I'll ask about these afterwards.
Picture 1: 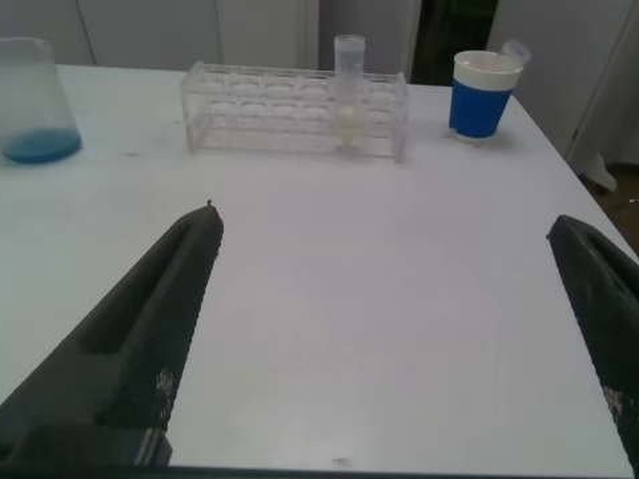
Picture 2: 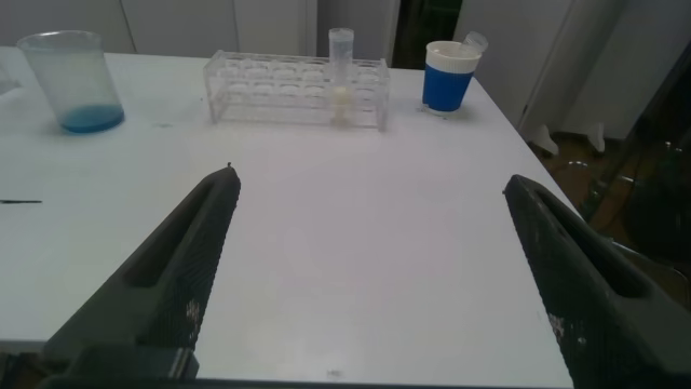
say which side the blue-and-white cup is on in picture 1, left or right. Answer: Right.
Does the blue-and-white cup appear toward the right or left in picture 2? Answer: Right.
